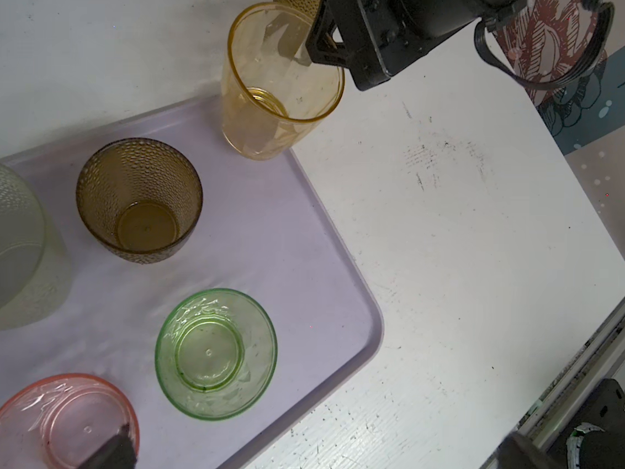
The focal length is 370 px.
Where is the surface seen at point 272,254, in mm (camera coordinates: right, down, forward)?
(-36, 17, 340)

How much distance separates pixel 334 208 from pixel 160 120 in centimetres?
17.6

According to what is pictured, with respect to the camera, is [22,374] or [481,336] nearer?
[22,374]

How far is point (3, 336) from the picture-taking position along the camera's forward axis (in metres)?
0.257

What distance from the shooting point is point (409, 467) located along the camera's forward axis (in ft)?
1.101

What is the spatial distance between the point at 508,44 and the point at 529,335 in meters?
0.434

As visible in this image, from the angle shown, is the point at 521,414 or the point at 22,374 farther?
the point at 521,414

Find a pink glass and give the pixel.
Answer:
[53, 443]

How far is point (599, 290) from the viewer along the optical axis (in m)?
0.485

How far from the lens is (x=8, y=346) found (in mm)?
256

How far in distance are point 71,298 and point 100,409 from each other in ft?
0.256

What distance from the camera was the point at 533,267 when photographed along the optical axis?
45.3cm

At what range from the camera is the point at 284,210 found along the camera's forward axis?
1.162 ft

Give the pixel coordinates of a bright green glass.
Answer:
(216,355)

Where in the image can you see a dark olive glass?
(139, 203)

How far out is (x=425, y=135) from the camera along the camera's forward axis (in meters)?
0.446

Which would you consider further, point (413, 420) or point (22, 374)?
point (413, 420)

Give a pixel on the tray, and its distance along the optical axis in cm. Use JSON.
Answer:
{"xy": [303, 270], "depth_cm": 34.6}

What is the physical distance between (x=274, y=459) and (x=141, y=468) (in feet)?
0.321

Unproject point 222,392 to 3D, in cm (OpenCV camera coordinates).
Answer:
(-6.9, 11.4, 28.7)

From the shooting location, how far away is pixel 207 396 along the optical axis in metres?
0.284
